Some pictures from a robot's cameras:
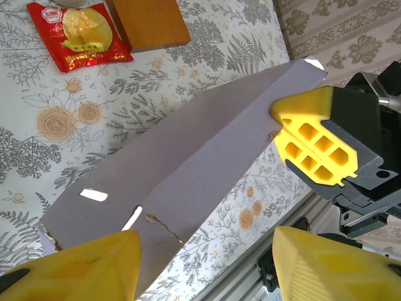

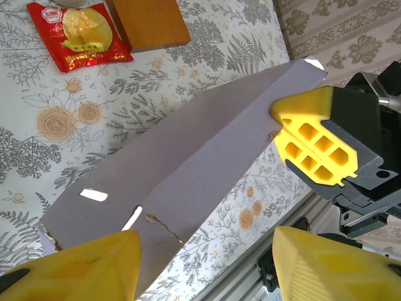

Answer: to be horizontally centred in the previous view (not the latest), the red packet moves right.
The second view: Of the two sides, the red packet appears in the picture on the left.
